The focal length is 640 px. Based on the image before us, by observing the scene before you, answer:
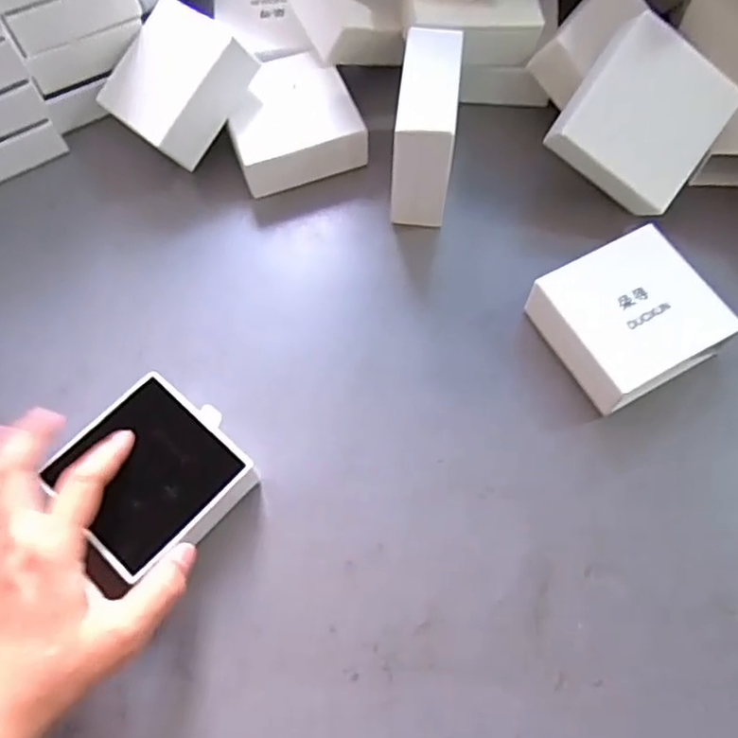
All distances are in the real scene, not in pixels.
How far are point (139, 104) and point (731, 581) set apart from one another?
0.499 m

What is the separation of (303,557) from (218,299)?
0.188 m

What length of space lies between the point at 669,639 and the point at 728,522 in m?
0.079

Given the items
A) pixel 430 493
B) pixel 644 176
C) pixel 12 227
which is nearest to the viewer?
pixel 430 493

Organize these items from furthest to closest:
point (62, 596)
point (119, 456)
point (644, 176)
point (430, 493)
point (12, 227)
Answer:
point (12, 227), point (644, 176), point (430, 493), point (119, 456), point (62, 596)

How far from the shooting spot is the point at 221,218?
0.477m

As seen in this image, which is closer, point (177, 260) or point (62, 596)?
point (62, 596)

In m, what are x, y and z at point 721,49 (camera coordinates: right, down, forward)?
(0.257, -0.233, 0.469)

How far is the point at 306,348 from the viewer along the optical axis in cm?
43.0

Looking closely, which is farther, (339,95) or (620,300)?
(339,95)

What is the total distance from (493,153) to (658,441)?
236 mm

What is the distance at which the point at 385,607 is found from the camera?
35.9 cm

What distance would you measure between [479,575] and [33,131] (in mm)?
449

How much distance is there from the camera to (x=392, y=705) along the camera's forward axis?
340 millimetres

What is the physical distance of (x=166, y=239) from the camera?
1.547ft

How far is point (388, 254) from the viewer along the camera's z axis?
18.16 inches

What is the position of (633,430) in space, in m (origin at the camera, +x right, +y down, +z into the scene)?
(0.166, 0.039, 0.404)

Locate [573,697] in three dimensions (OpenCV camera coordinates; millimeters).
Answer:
(109, 175, 341)

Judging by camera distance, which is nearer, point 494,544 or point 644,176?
point 494,544

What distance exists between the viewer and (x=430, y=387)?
0.418 m

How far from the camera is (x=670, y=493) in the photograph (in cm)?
38.7

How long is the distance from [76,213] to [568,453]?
39.3 cm

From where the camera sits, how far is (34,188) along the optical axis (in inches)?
19.43
